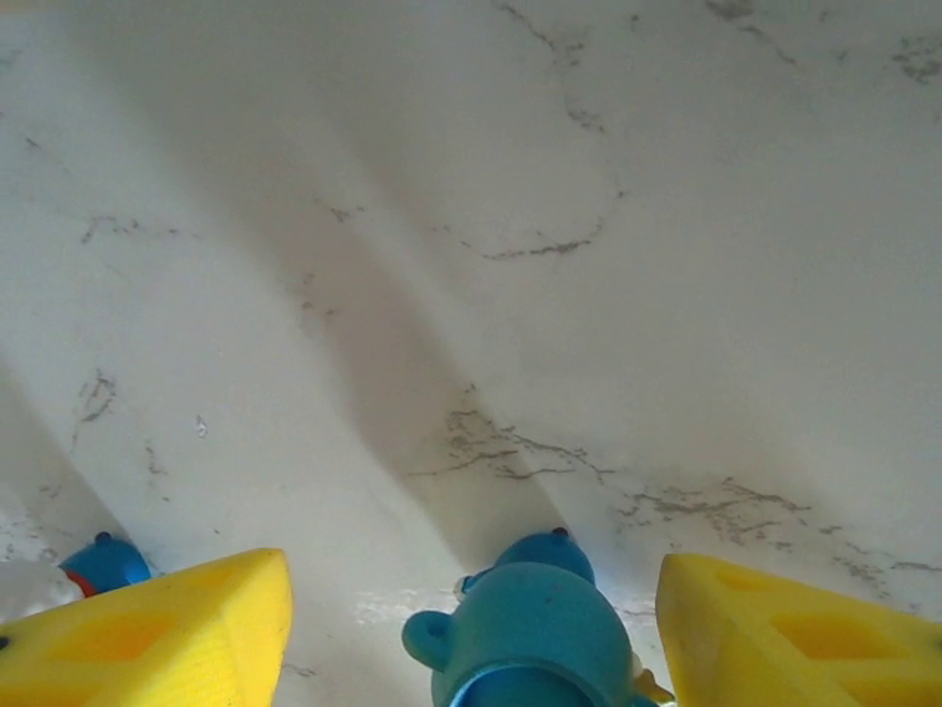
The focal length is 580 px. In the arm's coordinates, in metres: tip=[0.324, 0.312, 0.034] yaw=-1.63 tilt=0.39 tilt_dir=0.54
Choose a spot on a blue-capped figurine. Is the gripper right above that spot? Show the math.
Blue-capped figurine: at (518, 619)
Where the gripper would land: (474, 582)
Error right in the image ≈ 0.010 m
Error up in the image ≈ 0.004 m
Image right, in the arm's axes = (cos(yaw), sin(yaw)) = (cos(-1.63), sin(-1.63)) = (-0.059, -0.998)
Image up, in the arm's axes = (-sin(yaw), cos(yaw)) = (0.998, -0.059)
Move = error right × image right + error up × image up = 0.010 × (-0.059, -0.998) + 0.004 × (0.998, -0.059) = (0.003, -0.010) m
New position = tip + move = (0.324, 0.312) + (0.003, -0.010) = (0.327, 0.302) m
Distance to move = √(0.003² + (-0.010)²) = 0.010 m
Lined up (within 0.02 m)? 0.010 < 0.02, so yes
